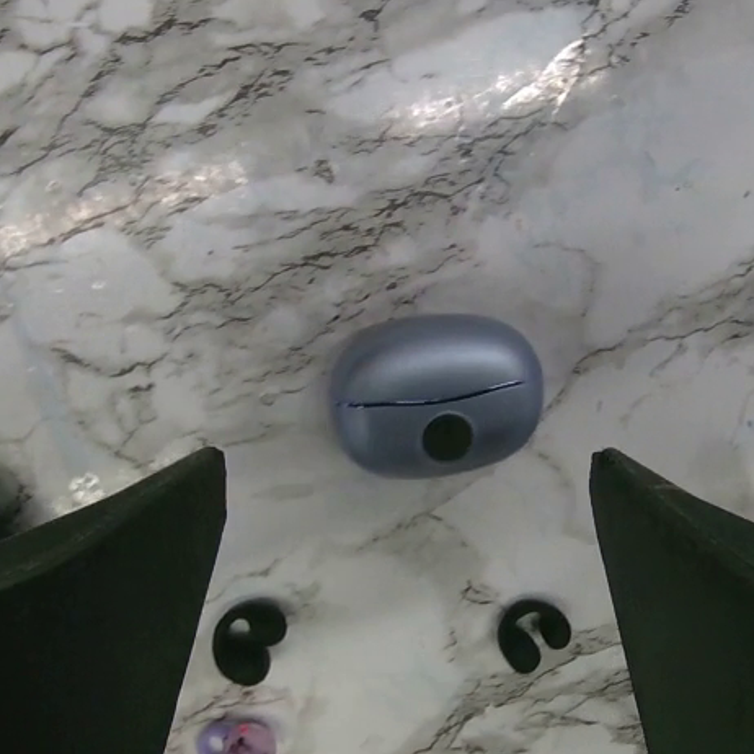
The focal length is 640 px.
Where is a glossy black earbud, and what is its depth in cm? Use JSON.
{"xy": [252, 627], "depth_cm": 20.9}
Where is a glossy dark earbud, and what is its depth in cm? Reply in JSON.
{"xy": [516, 643], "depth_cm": 22.8}
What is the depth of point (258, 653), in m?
0.21
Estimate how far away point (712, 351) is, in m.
0.22
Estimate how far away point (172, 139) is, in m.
0.17
